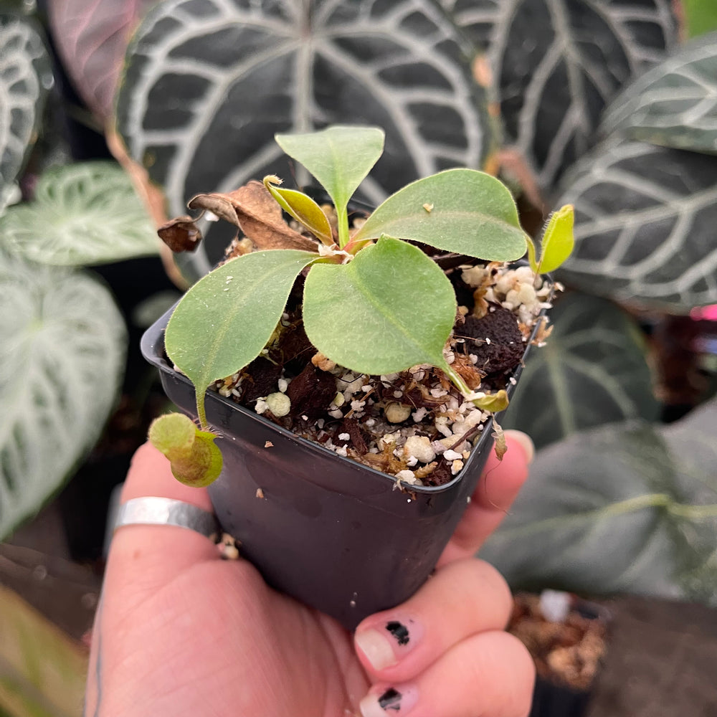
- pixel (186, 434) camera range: 5.3 in
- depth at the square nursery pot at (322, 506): 6.8 in
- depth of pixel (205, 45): 9.7 in
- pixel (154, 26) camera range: 9.6 in
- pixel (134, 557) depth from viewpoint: 8.7 in
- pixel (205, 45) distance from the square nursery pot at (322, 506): 5.5 in
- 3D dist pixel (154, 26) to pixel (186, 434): 5.9 in
